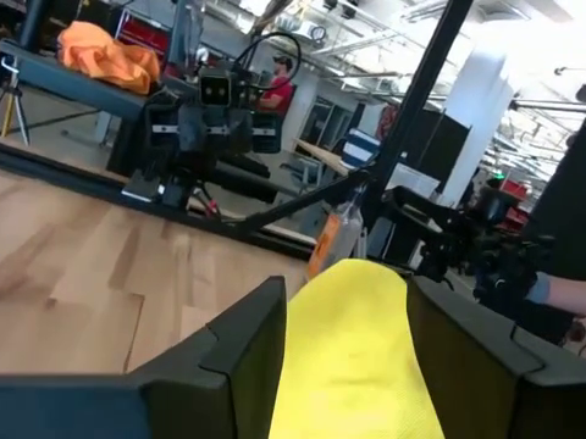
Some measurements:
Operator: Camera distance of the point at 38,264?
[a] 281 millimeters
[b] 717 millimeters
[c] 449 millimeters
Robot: [c]
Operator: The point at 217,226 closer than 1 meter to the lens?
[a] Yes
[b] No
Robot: [a]
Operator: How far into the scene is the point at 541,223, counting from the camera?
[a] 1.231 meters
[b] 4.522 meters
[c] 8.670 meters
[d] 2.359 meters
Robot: [d]
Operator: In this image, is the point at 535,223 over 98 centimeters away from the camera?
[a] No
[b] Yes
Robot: [b]
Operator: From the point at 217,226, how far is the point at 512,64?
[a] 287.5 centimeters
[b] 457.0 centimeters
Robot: [b]
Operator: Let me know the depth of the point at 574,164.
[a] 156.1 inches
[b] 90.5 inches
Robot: [b]
